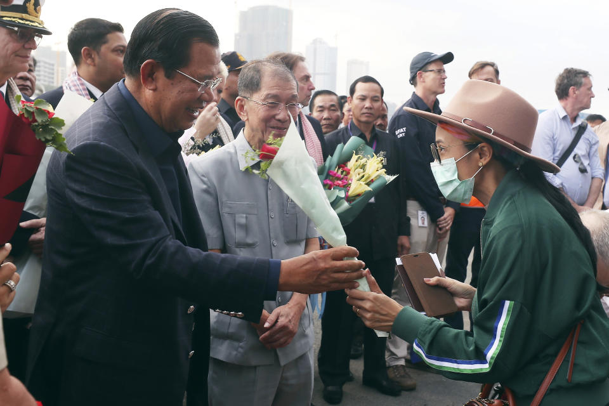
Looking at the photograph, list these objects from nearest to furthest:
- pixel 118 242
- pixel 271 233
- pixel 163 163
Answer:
pixel 118 242 → pixel 163 163 → pixel 271 233

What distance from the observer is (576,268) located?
206 cm

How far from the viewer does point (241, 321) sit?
2.79 meters

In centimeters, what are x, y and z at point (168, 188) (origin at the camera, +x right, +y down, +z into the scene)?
(-58, -6, 222)

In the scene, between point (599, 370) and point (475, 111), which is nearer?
point (599, 370)

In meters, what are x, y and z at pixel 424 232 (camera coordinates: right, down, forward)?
(1.25, 0.31, 5.44)

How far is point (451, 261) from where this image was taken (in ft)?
19.3

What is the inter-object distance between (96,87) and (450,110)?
2.90 metres

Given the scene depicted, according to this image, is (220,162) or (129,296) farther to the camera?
(220,162)

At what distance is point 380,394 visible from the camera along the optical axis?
491cm

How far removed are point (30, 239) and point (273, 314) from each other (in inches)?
53.9

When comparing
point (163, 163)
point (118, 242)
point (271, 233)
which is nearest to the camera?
point (118, 242)

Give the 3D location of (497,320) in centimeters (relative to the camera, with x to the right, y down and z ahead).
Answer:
(76, 47, 206)

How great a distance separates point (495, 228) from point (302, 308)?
1.17 metres

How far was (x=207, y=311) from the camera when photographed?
7.95 feet

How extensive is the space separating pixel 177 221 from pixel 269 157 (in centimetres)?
51

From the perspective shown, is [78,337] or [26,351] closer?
[78,337]

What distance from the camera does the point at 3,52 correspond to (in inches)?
106

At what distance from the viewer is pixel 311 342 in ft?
9.82

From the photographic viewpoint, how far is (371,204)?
491 centimetres

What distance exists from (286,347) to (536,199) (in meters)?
1.47

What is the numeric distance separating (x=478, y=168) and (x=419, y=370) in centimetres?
367

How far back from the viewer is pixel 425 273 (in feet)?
8.85
